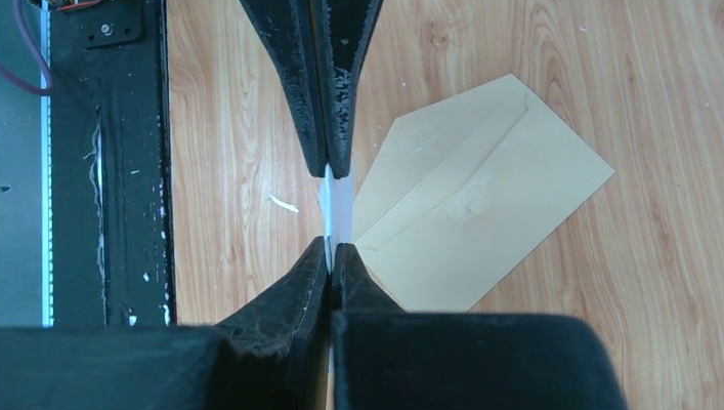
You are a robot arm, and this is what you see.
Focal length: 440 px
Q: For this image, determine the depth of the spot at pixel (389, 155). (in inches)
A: 16.1
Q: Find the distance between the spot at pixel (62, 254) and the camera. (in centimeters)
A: 42.5
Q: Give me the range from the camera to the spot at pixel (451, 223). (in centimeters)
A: 39.9
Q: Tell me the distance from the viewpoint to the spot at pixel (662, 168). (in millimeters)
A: 390
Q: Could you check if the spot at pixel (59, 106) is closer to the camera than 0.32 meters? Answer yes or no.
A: No.
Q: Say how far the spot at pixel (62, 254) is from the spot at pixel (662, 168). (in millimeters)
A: 567
